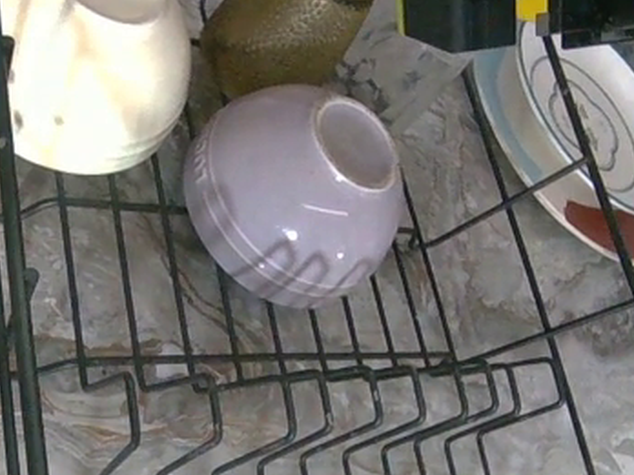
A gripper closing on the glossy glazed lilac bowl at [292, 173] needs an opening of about 4 in.
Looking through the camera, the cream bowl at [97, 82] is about 11 in away.
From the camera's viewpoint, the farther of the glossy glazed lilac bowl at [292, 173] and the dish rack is the dish rack.
